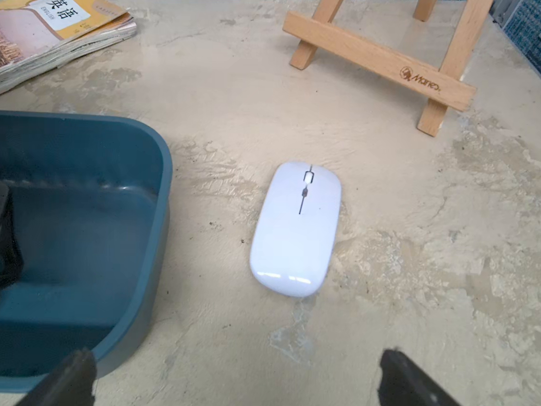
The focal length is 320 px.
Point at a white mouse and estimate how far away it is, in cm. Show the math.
Pixel: (298, 219)
Edges: (280, 292), (313, 164)
Size in pixels = sqrt((313 - 280)**2 + (292 - 164)**2) = 132 px
True size ~ 10.6 cm
Distance from the camera = focal length * true size / size in pixels = 320 * 10.6 / 132 = 25.7 cm
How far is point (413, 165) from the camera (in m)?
0.303
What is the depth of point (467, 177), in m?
0.296
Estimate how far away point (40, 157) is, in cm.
26.4
